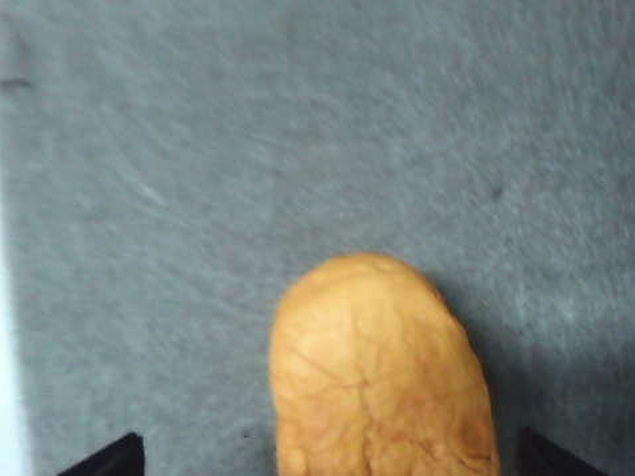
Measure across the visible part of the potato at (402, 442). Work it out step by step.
Actual size ~ 5.0 cm
Opposite edges: (277, 453), (495, 435)
Size in the image = sqrt((495 - 277)**2 + (453 - 435)**2) = 219 px
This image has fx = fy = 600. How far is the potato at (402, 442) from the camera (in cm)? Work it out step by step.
Depth = focal length * actual size / size in the image = 600 * 5.0 / 219 = 13.7 cm
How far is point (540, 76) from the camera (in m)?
0.17
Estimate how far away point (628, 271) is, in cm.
16.8
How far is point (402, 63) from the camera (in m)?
0.17
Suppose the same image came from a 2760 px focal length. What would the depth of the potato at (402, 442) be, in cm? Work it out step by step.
Depth = focal length * actual size / size in the image = 2760 * 5.0 / 219 = 63.0 cm
